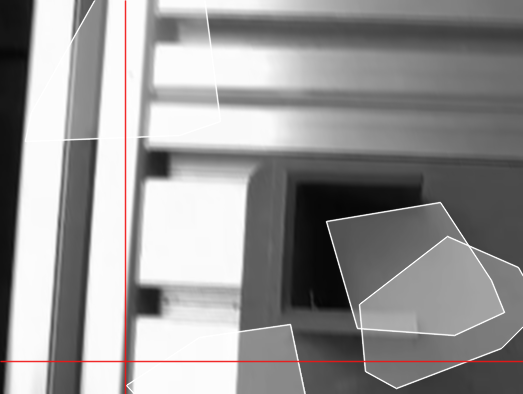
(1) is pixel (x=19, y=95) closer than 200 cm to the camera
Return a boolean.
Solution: True
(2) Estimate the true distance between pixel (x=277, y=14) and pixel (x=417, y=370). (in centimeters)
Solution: 11.0 cm
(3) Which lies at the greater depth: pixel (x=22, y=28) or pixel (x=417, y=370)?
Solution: Pixel (x=22, y=28)
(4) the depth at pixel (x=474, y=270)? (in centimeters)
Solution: 18.1 cm
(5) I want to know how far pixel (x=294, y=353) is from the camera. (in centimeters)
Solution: 18.6 cm
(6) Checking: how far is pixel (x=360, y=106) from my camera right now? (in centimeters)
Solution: 20.4 cm
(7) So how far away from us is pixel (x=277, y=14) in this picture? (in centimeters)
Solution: 21.2 cm
